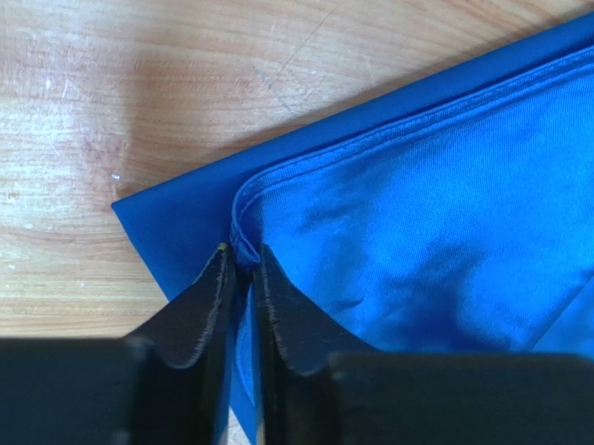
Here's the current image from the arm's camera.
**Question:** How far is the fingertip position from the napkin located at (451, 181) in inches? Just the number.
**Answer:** 2.9

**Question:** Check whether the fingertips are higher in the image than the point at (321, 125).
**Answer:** no

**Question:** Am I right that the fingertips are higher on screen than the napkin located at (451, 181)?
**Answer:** no

